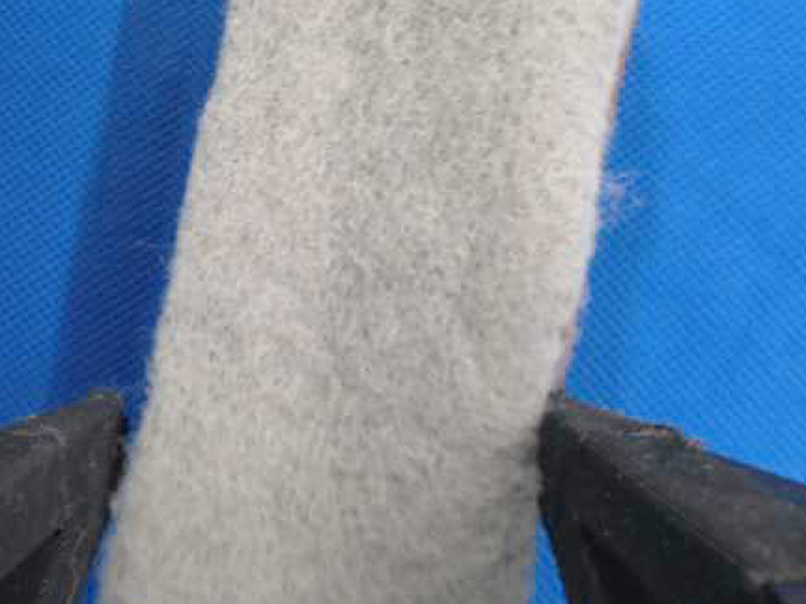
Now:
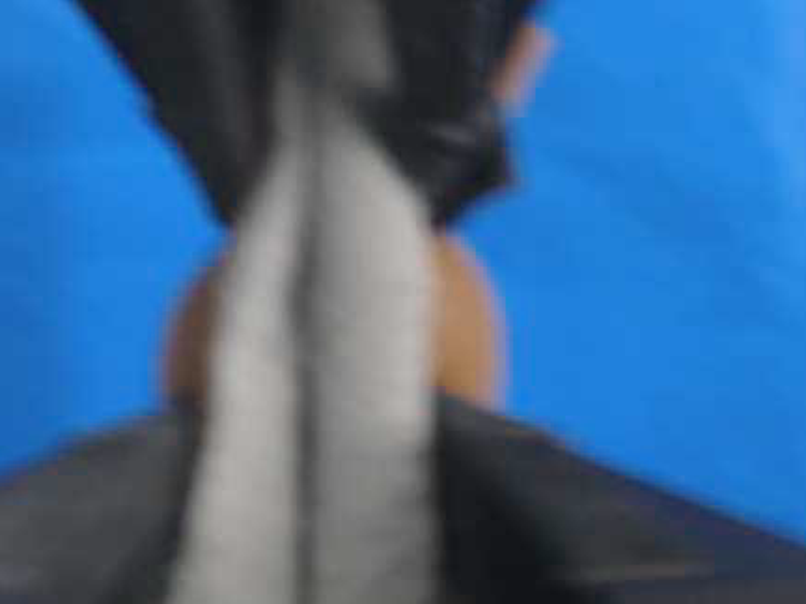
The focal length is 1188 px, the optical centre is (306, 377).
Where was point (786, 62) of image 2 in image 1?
out of view
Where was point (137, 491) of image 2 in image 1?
on the gripper
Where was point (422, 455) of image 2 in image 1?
moved
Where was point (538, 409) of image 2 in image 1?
out of view
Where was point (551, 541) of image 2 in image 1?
on the gripper
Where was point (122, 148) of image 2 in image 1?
out of view
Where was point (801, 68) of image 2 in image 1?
out of view
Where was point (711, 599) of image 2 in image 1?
on the gripper
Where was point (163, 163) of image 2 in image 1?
out of view
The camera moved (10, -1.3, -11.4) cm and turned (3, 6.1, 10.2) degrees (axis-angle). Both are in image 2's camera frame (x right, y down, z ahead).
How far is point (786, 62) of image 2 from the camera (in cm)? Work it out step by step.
Match in image 1: out of view, so can't triangulate
Estimated depth: about 28.1 cm
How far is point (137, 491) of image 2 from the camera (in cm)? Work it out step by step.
Match in image 1: it moves with the camera, so can't triangulate
Estimated depth: about 9.6 cm
